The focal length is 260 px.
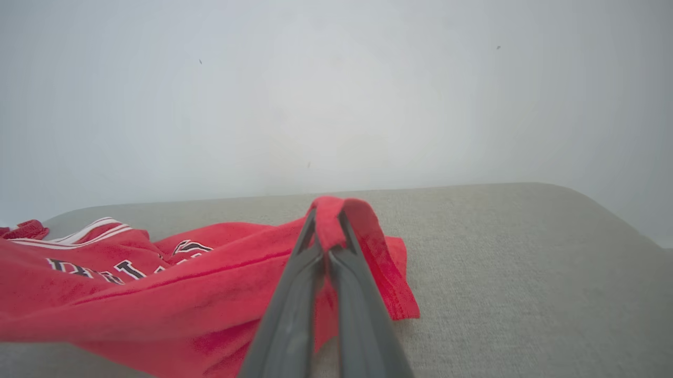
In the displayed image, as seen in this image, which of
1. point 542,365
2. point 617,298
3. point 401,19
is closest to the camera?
point 542,365

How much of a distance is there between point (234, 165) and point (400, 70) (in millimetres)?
425

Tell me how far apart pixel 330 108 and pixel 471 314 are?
1.481 ft

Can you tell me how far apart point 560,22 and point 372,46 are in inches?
12.55

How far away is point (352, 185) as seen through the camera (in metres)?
0.606

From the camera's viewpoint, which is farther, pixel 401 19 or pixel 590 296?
pixel 401 19

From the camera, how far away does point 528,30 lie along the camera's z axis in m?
0.426

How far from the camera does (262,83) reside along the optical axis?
524 millimetres

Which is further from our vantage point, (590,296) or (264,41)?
(264,41)

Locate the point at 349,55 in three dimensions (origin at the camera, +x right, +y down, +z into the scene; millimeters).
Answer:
(21, -287, 482)

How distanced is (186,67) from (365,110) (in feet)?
1.260

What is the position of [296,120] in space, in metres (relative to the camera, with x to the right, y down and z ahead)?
(-0.090, -0.188, 0.551)

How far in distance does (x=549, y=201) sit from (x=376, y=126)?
1.074ft

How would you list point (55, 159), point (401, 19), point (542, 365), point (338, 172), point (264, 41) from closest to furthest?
point (542, 365), point (401, 19), point (264, 41), point (338, 172), point (55, 159)

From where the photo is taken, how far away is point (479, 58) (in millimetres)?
457

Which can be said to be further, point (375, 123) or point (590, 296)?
point (375, 123)

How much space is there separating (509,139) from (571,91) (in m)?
0.128

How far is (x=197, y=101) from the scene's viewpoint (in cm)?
55.7

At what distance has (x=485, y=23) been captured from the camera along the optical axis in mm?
431

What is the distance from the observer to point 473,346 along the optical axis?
193 millimetres

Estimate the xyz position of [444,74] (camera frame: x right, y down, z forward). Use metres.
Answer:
(0.198, -0.250, 0.477)

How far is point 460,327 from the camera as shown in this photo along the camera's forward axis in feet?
0.679

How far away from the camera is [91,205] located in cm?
73.3
